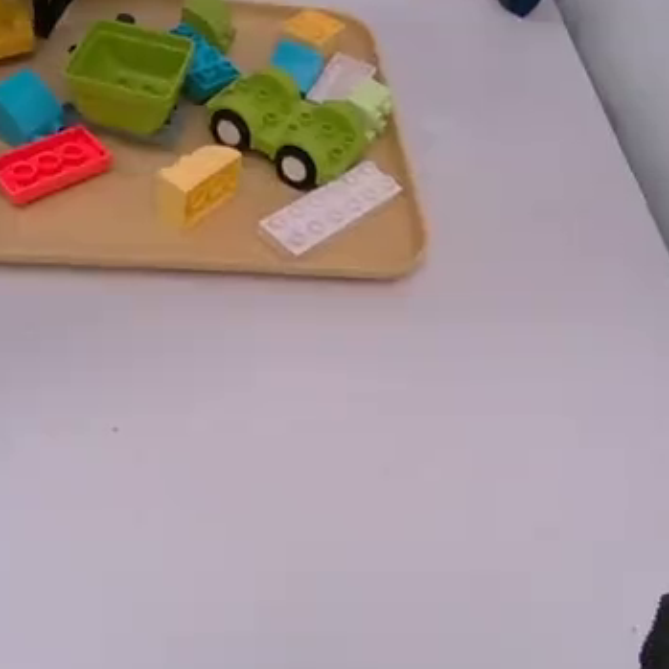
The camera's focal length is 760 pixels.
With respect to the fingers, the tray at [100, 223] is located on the left.
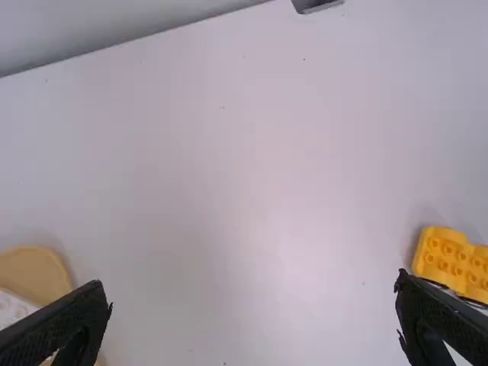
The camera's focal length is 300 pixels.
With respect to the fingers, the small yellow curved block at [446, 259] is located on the right.
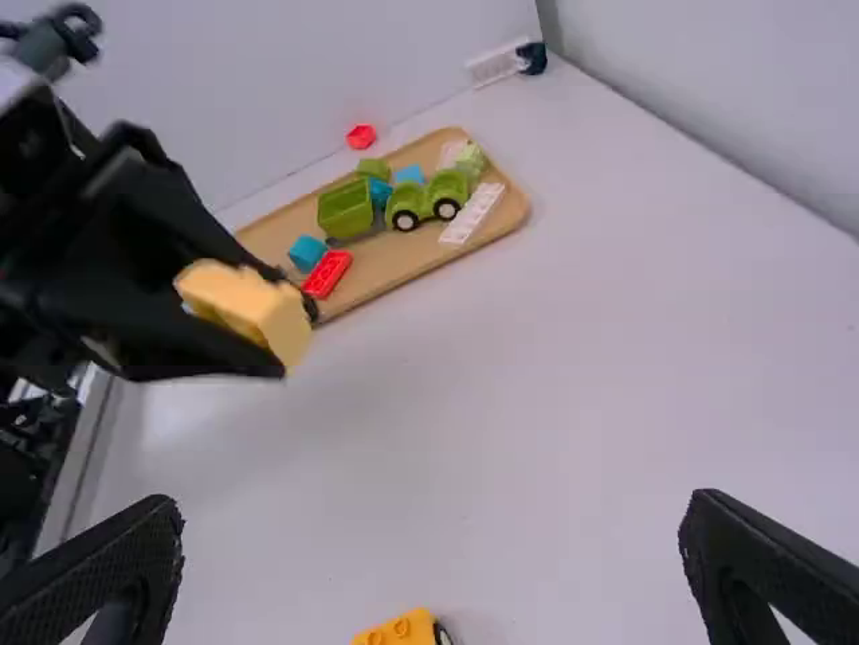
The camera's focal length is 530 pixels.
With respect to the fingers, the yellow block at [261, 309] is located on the left.
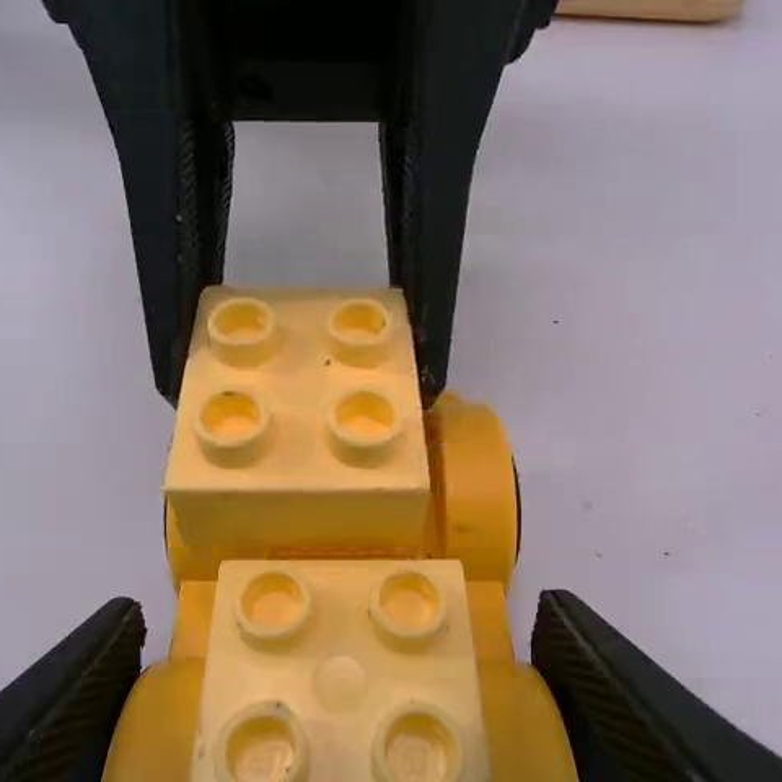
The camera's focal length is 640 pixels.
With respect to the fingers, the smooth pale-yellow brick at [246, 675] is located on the left.
